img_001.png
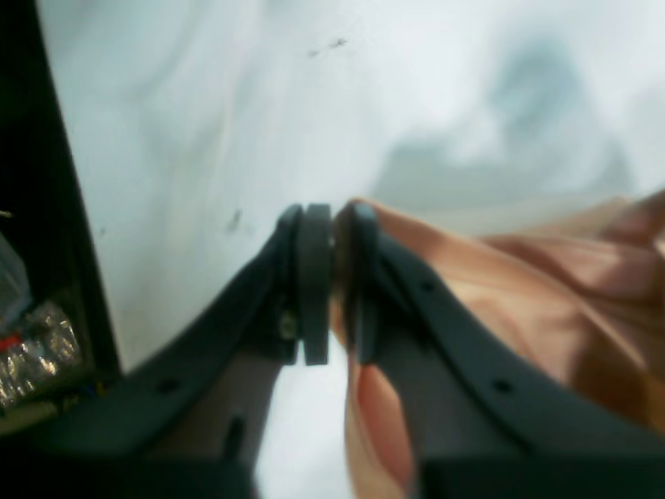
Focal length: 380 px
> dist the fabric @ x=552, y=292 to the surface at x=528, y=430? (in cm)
14.1 cm
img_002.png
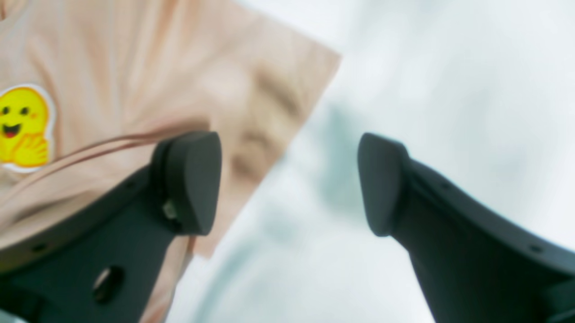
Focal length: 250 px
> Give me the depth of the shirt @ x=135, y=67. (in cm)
18.9 cm
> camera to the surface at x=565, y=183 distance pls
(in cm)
14.4 cm
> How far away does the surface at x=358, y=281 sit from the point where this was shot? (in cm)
16.6 cm
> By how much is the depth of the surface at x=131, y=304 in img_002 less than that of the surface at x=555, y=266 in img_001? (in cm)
10.1 cm
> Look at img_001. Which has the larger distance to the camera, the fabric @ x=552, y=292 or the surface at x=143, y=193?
The surface at x=143, y=193
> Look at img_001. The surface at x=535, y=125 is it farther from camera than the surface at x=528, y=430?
Yes
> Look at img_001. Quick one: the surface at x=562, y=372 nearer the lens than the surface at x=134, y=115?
Yes
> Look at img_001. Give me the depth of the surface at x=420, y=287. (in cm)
8.1 cm
